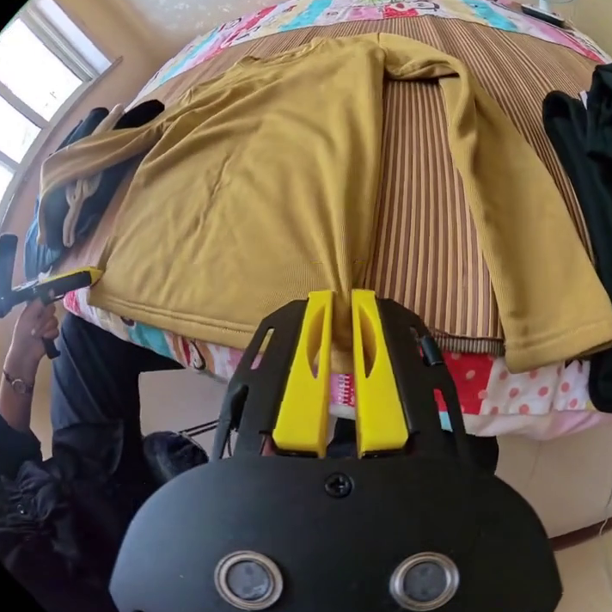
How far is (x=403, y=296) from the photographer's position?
188 mm

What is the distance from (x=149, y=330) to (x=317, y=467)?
0.384m

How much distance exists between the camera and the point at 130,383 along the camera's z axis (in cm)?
58.5

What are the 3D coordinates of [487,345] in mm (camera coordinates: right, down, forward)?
(144, 33, 155)

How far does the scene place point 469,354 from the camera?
16.9 cm

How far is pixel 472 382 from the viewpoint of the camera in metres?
0.168

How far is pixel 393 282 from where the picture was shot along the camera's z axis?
0.633 ft

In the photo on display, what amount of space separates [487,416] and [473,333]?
84 millimetres

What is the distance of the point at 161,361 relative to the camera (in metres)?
0.722

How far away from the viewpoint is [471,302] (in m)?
0.164

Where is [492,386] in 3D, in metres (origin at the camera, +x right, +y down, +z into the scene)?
(0.158, 0.071, 0.161)

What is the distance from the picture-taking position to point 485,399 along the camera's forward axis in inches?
6.42

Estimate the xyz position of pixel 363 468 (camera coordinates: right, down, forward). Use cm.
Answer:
(1.2, 3.8, 4.8)

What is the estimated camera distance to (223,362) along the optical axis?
27.8cm
